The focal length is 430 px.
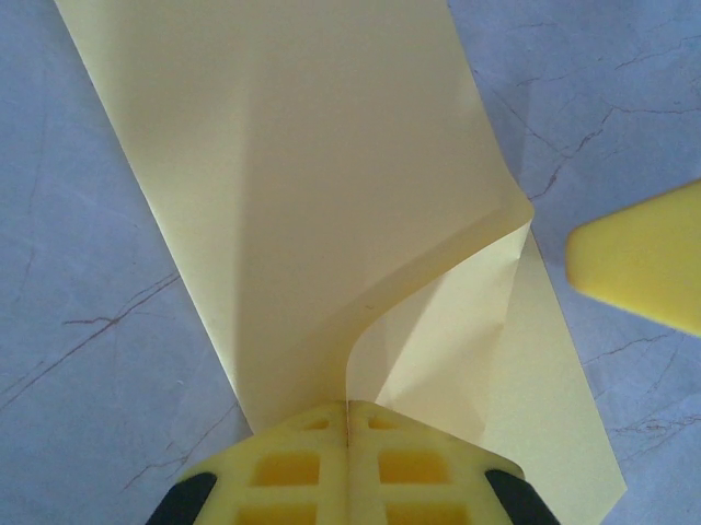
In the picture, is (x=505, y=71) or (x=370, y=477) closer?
(x=370, y=477)

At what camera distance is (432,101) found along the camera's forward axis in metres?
0.115

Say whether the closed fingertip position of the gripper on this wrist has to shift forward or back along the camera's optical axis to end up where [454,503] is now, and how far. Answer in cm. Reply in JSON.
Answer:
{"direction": "back", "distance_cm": 3.5}

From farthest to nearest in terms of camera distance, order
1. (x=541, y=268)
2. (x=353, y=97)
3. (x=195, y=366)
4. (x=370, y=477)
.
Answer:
(x=541, y=268) → (x=353, y=97) → (x=195, y=366) → (x=370, y=477)

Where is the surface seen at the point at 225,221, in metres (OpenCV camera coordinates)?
(-0.024, -0.009, 0.088)

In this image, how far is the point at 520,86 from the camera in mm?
131

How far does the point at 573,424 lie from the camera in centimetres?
12.8

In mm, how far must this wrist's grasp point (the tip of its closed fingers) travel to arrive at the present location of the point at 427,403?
23

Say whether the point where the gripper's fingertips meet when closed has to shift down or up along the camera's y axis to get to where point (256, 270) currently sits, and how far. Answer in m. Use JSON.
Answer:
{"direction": "up", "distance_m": 0.034}

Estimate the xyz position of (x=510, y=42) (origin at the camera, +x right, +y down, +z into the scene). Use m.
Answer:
(0.051, -0.068, 0.131)

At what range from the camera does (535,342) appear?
0.405ft

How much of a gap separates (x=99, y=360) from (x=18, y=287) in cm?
1.8

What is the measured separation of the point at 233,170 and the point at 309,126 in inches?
0.83

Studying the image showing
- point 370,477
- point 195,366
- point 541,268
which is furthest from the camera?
point 541,268

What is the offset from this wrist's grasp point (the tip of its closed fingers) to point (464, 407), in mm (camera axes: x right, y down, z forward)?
(30, 2, 18)

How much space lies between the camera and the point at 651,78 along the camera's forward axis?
16.4 cm

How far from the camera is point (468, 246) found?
0.115 meters

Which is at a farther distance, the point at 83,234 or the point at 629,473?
the point at 629,473

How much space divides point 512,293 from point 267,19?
0.094 meters

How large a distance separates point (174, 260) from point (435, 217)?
6.4cm

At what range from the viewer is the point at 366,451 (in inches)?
2.73

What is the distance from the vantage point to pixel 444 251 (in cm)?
11.2

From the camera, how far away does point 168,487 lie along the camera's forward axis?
0.079 m

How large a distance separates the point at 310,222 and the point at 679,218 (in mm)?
73

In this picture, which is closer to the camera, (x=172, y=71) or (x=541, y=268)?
(x=172, y=71)

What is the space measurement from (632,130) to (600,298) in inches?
3.69

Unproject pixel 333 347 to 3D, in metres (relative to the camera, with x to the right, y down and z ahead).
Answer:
(-0.002, 0.019, 0.096)
